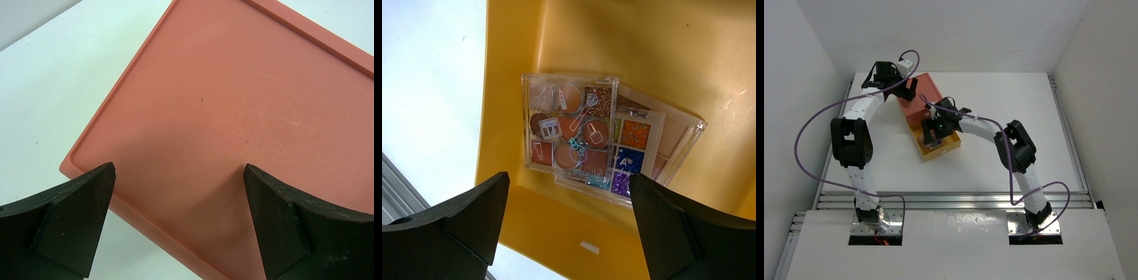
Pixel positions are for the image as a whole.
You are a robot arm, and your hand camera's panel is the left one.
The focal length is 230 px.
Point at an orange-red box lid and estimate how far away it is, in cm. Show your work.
Location: (234, 88)
Endpoints: (171, 255), (326, 29)
Apparent span = √((326 − 171)² + (255 − 29)²) = 274 px
True span ≈ 18.4 cm
Distance from the camera = focal length × true span ÷ apparent span = 230 × 18.4 ÷ 274 = 15.4 cm
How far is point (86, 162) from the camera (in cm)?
16.2
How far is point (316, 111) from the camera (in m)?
0.152
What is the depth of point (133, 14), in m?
0.315
